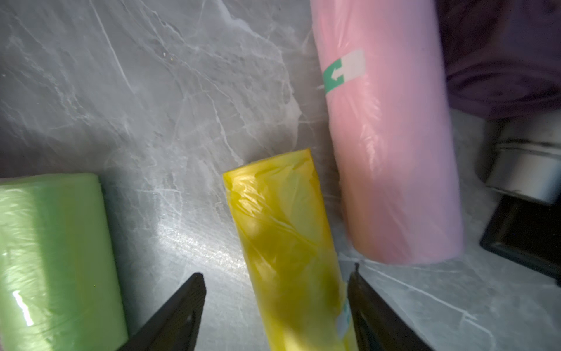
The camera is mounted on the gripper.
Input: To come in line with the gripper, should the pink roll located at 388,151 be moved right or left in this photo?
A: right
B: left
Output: B
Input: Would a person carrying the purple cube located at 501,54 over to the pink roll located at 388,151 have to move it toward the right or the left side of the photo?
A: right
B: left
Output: B
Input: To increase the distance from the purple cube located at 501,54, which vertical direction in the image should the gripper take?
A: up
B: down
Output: B
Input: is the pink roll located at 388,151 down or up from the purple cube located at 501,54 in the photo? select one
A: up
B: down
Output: B
